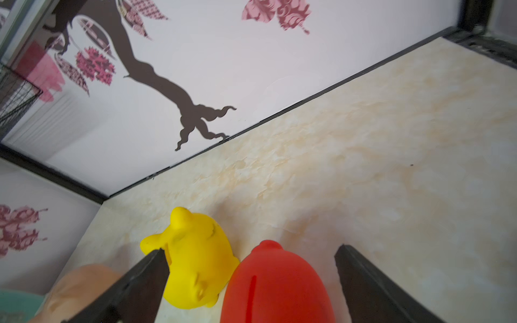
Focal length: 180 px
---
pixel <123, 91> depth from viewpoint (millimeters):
481
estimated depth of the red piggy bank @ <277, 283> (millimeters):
148
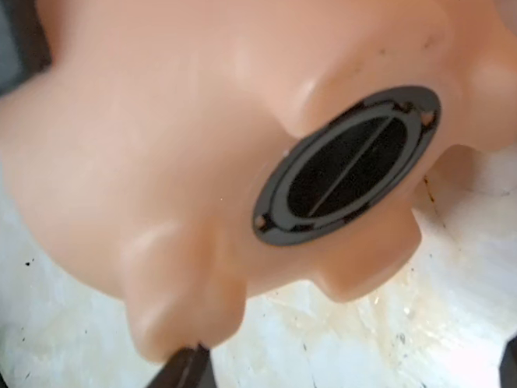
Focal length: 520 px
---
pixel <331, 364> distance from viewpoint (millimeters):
190
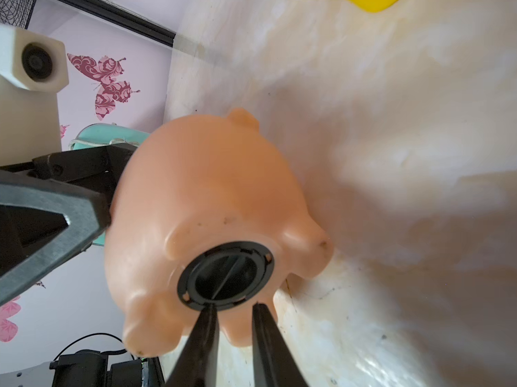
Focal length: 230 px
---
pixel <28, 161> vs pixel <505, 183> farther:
pixel <28, 161>
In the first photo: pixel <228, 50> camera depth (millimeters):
417
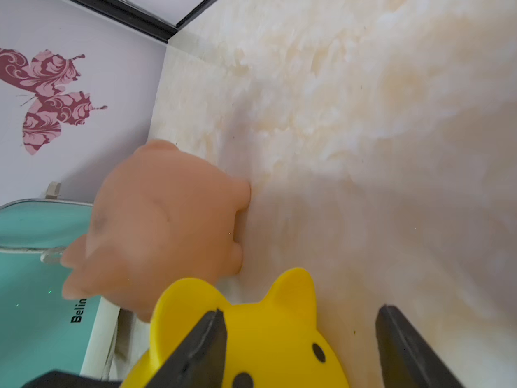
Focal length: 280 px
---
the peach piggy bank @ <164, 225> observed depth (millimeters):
197
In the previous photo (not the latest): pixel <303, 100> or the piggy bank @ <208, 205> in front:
piggy bank @ <208, 205>
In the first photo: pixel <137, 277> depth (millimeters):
74
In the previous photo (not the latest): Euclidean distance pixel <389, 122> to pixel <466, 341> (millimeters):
78
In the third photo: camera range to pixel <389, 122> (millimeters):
108
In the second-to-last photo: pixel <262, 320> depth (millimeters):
83
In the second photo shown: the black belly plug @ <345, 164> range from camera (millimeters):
103
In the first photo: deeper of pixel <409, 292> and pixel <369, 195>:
pixel <369, 195>
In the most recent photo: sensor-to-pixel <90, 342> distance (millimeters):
448
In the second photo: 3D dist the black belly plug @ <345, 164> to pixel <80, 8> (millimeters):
54
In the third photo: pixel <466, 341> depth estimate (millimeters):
84
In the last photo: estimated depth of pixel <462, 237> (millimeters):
105
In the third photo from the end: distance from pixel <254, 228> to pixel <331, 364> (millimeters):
102
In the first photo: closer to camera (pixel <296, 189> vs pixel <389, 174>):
pixel <389, 174>
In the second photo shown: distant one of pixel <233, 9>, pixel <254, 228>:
pixel <254, 228>
